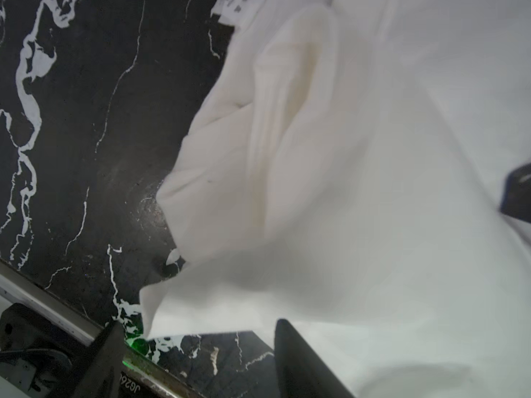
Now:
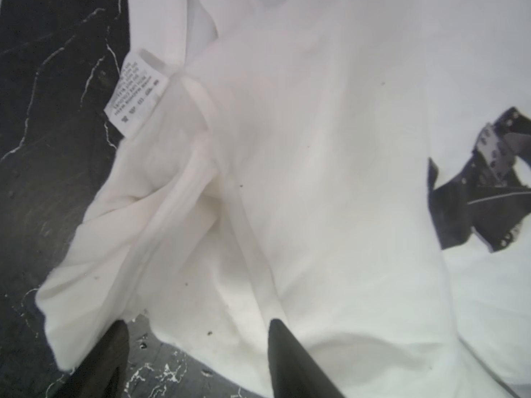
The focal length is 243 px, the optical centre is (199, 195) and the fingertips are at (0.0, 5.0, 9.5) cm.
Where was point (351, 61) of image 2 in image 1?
out of view
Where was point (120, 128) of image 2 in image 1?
[232, 20]
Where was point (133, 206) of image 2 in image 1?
[237, 113]
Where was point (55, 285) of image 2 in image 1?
[170, 188]
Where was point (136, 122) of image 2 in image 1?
[251, 8]
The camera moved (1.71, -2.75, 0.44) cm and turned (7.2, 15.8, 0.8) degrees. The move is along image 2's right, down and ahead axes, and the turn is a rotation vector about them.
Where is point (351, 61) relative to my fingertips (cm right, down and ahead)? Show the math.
In image 1: out of view, so can't triangulate
Estimated depth ≈ 12.0 cm
Right of the camera ≈ 7.6 cm
Down from the camera ≈ -6.2 cm
Offset = (right, down, depth) − fingertips = (7.6, -6.2, 12.0) − (0.0, 5.0, 9.5) = (7.6, -11.2, 2.5) cm
Would the fingertips close on that exact spot? no
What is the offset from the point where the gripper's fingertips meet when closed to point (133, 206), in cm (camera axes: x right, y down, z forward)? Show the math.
In image 1: (237, 113)
Lens distortion: small, but non-square pixels can throw off triangulation
Estimated depth ≈ 12.3 cm
Right of the camera = (x − centre x) × depth / focal length = (133 − 199) × 12.3 / 243 = -3.3 cm
Down from the camera = (y − centre y) × depth / focal length = (206 − 195) × 12.3 / 243 = 0.6 cm
Offset = (right, down, depth) − fingertips = (-3.3, 0.6, 12.3) − (0.0, 5.0, 9.5) = (-3.3, -4.4, 2.8) cm
Would the fingertips close on that exact spot? no
